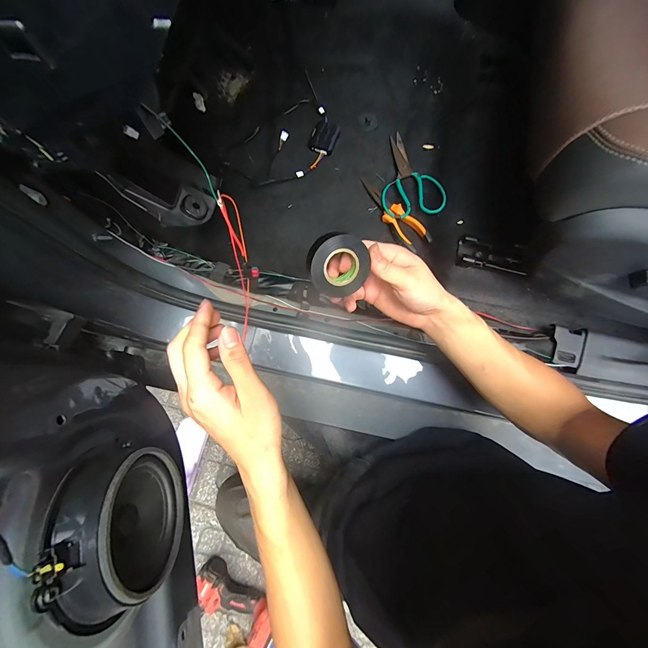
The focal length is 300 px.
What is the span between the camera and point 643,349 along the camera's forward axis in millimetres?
467

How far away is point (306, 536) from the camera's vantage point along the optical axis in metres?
0.29

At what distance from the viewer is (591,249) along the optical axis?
332 millimetres

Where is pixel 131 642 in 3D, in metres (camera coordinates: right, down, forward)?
(-0.181, 0.300, 0.283)

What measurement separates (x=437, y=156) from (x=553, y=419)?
522 millimetres

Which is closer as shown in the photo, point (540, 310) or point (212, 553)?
point (540, 310)

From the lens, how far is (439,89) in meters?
0.66

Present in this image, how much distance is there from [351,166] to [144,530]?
2.174ft

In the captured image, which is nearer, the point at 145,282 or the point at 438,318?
the point at 438,318

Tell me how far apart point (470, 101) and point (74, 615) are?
933mm

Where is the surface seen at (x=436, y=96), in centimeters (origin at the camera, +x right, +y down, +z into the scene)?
(24.6, -49.7, 65.7)

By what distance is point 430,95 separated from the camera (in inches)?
26.11

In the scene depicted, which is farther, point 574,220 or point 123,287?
point 123,287

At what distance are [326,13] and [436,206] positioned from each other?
441mm

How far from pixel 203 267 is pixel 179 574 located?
1.385 ft

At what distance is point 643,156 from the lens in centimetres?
25.6

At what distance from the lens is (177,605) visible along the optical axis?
35.2cm

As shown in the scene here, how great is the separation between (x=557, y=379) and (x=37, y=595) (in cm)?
52.0

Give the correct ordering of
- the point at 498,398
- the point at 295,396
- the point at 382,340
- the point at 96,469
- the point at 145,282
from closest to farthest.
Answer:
the point at 96,469
the point at 498,398
the point at 145,282
the point at 382,340
the point at 295,396

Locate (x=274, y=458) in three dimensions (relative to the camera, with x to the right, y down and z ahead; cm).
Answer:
(-4.2, 11.4, 25.5)

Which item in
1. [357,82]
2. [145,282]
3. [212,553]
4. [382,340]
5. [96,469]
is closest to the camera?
[96,469]

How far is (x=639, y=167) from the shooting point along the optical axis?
261 mm

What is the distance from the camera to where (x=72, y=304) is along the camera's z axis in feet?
1.21
